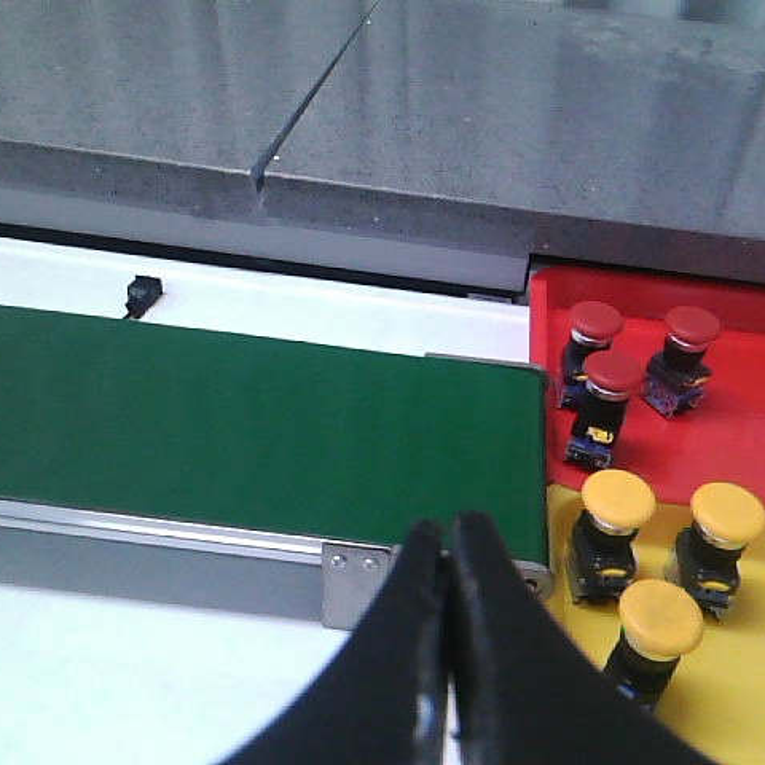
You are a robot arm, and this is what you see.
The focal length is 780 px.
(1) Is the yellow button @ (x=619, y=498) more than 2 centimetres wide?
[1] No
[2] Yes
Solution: [2]
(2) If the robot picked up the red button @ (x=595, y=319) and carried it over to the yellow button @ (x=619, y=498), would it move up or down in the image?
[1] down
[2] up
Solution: [1]
